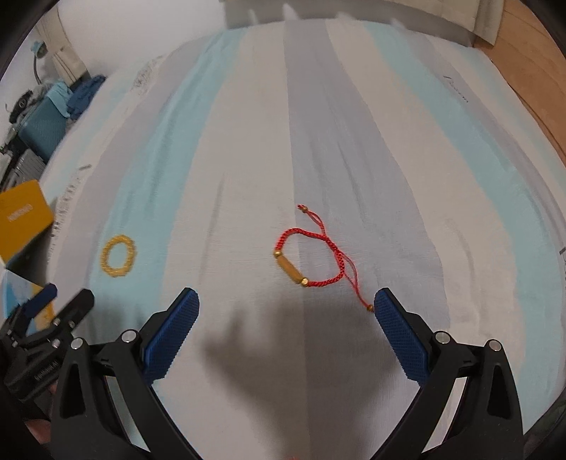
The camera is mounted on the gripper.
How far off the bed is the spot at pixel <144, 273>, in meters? 0.000
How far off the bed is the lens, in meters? 0.197
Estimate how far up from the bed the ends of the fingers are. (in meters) 0.065
